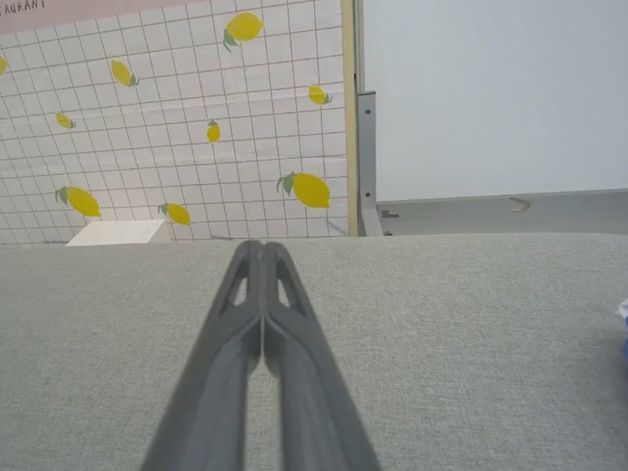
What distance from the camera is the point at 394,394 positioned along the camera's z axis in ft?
0.88

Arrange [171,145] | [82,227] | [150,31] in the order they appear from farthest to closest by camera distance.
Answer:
[82,227] → [171,145] → [150,31]

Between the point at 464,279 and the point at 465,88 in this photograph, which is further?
the point at 465,88

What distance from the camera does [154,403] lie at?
0.868ft

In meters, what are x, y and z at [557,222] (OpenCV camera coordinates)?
(0.609, -0.036, 1.138)

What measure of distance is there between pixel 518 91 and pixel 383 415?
0.98m

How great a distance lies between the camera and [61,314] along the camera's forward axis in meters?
0.35

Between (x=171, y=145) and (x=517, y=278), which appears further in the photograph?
(x=171, y=145)

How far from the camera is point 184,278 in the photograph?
1.298 ft

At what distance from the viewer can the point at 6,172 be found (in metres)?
0.97

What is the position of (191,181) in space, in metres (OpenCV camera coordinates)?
(-0.292, -0.128, 0.955)

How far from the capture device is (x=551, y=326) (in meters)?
0.32

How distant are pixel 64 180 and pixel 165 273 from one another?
0.77m

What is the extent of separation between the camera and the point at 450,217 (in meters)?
1.19

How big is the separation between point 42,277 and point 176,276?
160mm

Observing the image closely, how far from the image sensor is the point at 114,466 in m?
0.23

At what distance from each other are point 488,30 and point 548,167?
37.8 cm

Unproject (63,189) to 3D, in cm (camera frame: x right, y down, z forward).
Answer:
(-65.0, -11.8, 98.4)

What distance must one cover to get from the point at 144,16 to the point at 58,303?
0.66 metres

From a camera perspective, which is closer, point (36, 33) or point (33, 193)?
point (36, 33)

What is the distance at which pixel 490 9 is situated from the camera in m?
0.93

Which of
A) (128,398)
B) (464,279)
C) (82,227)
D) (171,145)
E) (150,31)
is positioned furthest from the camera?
(82,227)

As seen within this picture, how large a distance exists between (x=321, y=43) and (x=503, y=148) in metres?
0.56
